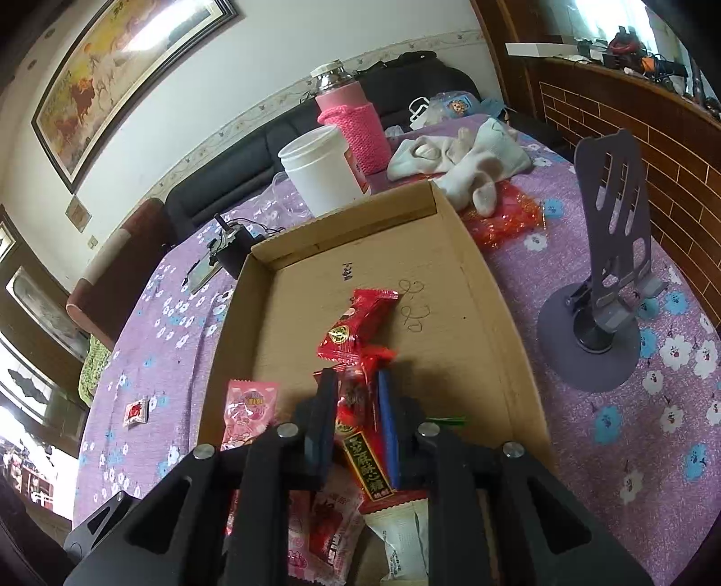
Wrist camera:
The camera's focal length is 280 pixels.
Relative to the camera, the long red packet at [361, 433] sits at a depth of 12 cm.
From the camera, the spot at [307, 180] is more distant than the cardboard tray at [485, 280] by 15 cm.
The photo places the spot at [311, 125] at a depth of 112 cm.
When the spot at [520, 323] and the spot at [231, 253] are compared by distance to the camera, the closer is the spot at [520, 323].
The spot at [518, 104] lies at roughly 95 cm from the camera.
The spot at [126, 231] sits 119 cm from the camera.
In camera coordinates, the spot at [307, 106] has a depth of 112 cm.
